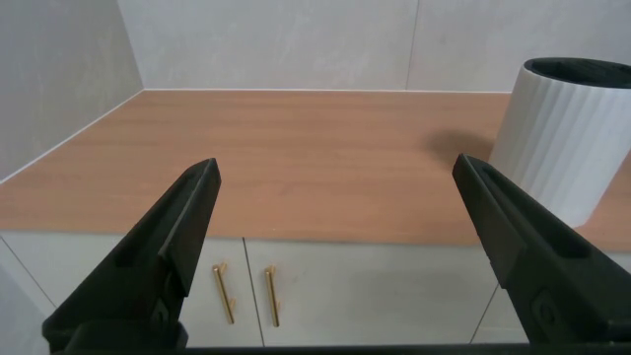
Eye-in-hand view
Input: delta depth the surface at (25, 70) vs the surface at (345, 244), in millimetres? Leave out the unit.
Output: 125
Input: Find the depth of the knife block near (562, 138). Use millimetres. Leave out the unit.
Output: 378
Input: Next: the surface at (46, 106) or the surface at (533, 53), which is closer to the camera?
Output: surface at (46, 106)
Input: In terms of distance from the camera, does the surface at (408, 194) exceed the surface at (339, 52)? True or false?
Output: false
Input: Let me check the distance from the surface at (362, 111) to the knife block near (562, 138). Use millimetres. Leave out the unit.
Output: 466
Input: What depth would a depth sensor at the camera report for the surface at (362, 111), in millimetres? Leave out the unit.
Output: 792
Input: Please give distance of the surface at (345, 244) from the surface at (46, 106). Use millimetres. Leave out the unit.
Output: 643
